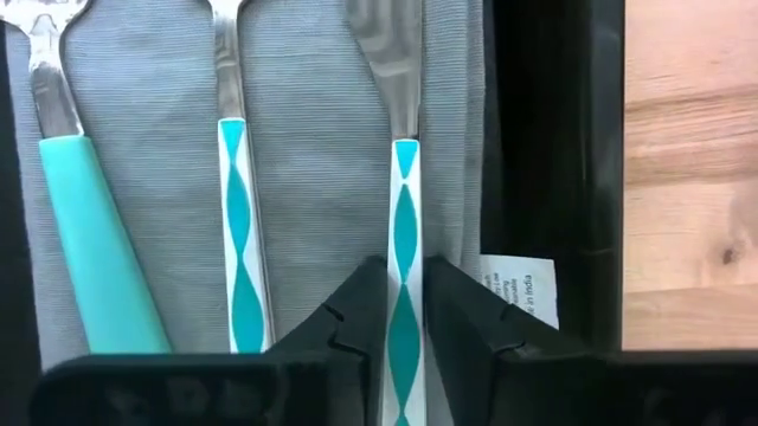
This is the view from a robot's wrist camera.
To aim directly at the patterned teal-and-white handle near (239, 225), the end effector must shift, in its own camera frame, up.
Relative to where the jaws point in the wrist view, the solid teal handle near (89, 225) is 1.5 cm up.
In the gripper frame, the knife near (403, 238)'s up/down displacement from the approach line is 1.3 cm up.
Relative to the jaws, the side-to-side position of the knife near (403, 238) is 0.3 cm to the left.
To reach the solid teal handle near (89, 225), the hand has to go left.
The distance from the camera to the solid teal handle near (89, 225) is 10.8 cm.
